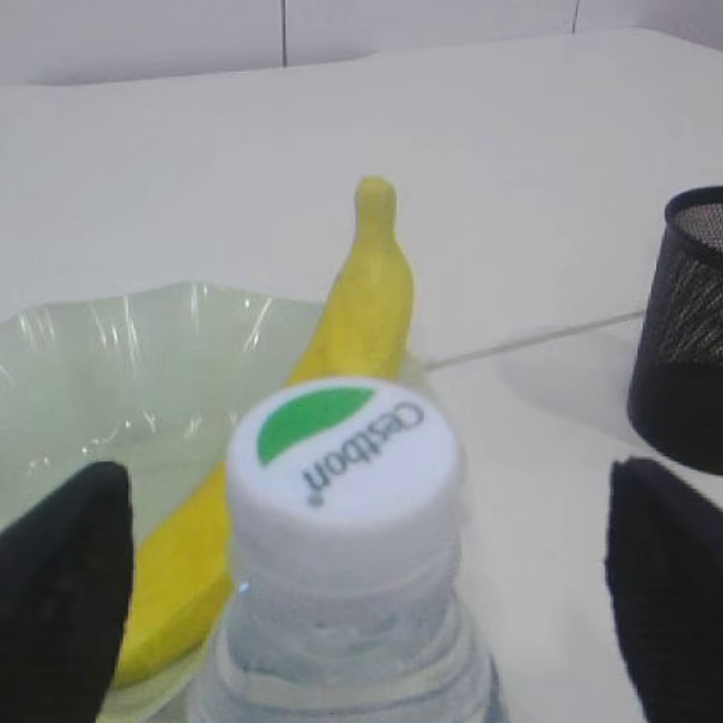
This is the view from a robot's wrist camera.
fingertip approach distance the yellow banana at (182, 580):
12 cm.
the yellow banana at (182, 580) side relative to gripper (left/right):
Left.
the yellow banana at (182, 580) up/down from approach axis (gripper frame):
11 cm down.
